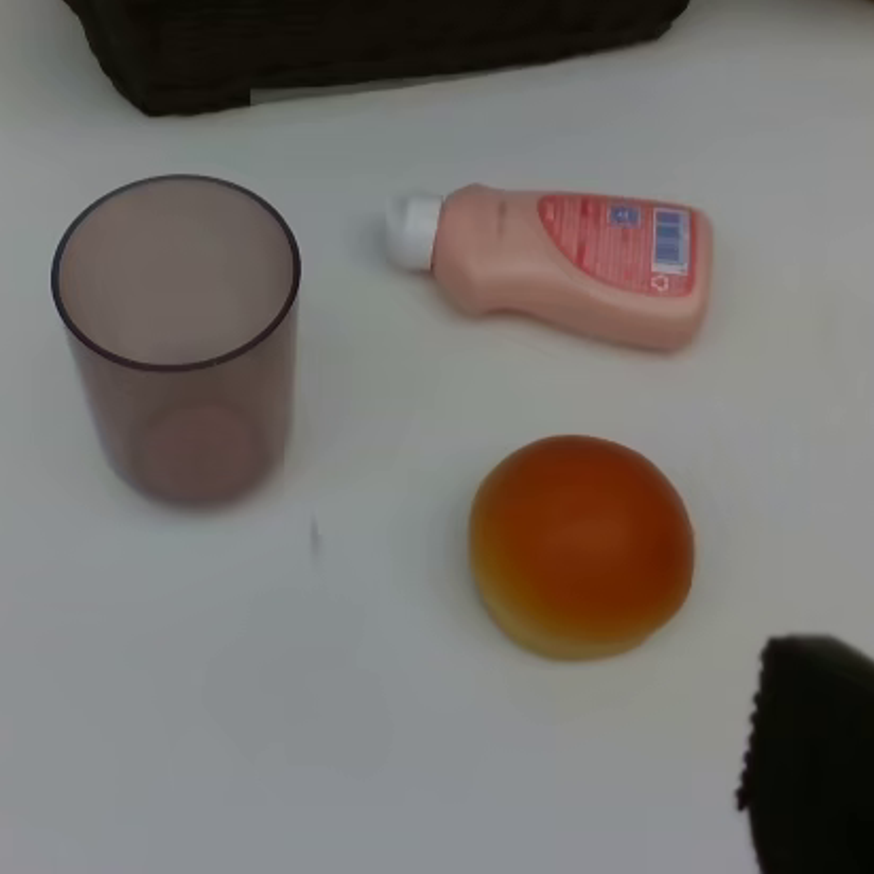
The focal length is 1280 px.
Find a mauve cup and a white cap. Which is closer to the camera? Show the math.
Mauve cup: pixel (179, 270), depth ≈ 38.1 cm
White cap: pixel (414, 217), depth ≈ 45.8 cm
Compare the depths: 38.1 < 45.8
Answer: mauve cup
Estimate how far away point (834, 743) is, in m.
0.110
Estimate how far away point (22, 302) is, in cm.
46.9
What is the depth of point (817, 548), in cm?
42.0
